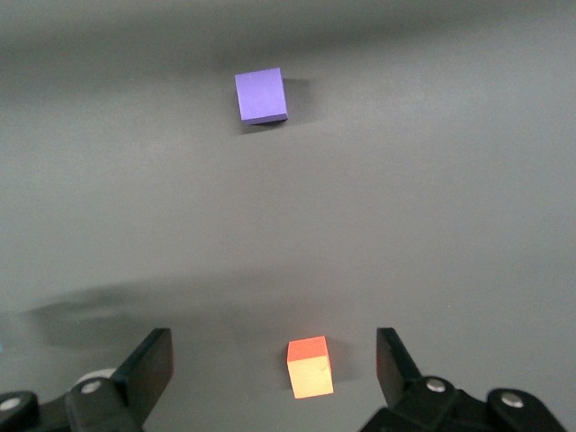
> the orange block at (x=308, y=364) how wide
6.5 centimeters
